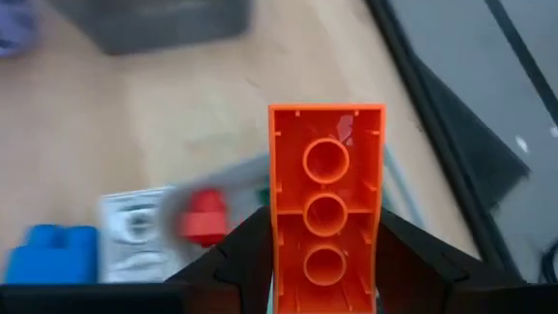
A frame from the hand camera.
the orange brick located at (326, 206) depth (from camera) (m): 0.096
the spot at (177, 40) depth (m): 0.347
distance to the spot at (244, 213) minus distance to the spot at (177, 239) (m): 0.061
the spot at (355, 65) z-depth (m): 0.362
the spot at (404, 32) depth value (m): 0.357
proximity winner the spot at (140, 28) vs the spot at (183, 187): spot at (183, 187)
